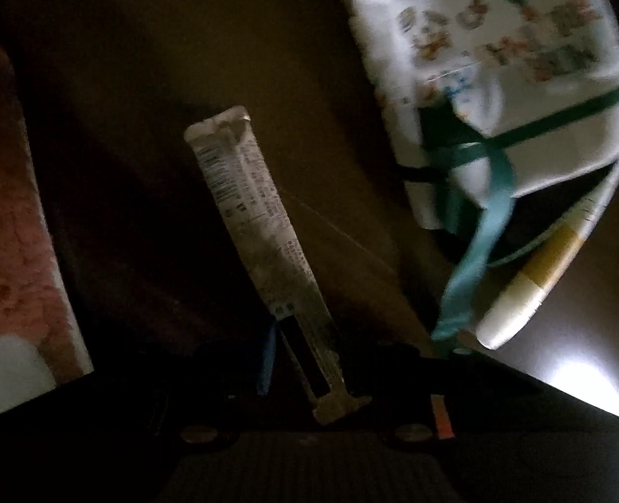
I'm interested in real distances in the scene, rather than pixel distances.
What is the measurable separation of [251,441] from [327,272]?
12.8 cm

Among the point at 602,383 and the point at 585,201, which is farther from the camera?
the point at 602,383

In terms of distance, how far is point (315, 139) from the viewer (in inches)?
6.42

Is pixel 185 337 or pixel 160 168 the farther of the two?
pixel 185 337

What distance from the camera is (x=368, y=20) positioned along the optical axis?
0.119 meters

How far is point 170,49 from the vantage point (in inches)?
5.86

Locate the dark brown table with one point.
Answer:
[173, 23]

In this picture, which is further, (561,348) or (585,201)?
(561,348)

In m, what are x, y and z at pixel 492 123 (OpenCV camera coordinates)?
(0.081, -0.056, 0.140)

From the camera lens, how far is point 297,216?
177mm

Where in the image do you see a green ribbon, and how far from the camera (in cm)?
[478, 248], 14.8 cm

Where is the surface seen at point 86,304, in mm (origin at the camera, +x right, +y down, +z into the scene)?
(-143, 35, 203)

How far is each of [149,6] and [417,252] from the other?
0.610ft

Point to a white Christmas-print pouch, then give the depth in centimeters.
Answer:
(482,58), 13.3 centimeters

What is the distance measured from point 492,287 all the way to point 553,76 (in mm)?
116

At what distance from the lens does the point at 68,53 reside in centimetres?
14.7

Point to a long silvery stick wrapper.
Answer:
(257, 216)

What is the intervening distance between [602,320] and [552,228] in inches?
4.58

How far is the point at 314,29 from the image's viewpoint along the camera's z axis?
0.473ft

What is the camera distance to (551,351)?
0.202 metres

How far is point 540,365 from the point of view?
0.206 m
